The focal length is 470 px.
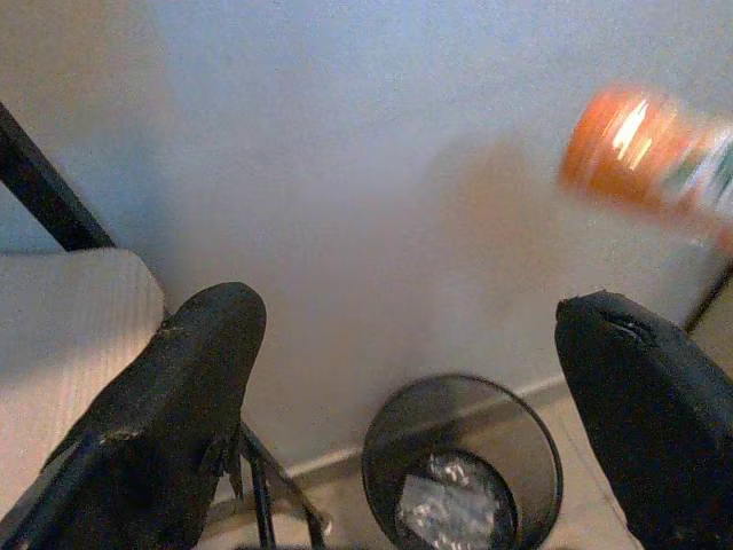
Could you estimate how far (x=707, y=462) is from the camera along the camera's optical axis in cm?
6.1

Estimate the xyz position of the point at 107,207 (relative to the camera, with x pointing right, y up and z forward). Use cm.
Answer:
(-19.2, 4.8, 34.0)

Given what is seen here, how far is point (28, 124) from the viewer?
279 millimetres

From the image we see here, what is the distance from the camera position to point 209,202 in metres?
0.365

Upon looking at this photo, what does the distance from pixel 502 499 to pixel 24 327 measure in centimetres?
77.2

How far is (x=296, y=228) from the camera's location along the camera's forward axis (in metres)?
0.416

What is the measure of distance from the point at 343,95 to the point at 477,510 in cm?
74.6

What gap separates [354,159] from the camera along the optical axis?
1.249 feet

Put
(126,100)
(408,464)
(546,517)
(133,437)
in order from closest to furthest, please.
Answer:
(133,437), (126,100), (546,517), (408,464)

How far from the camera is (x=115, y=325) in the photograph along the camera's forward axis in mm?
266

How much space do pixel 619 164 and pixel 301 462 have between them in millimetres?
733

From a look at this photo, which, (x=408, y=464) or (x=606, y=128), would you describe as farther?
(x=408, y=464)

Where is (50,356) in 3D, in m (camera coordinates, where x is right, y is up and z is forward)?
(-0.177, -0.046, 0.258)

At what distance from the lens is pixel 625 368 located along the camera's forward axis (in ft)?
0.252

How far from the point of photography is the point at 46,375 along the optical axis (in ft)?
0.819

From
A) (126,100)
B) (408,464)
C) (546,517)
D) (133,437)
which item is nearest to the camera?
(133,437)

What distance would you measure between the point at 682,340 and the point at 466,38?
316 millimetres

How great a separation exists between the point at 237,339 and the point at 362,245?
377 millimetres

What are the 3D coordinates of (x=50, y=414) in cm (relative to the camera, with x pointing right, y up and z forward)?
(-16.0, -7.0, 23.3)

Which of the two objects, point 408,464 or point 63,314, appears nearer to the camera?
point 63,314

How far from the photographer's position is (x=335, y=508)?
2.784 feet

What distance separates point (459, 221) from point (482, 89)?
140 mm

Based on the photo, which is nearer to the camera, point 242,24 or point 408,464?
point 242,24
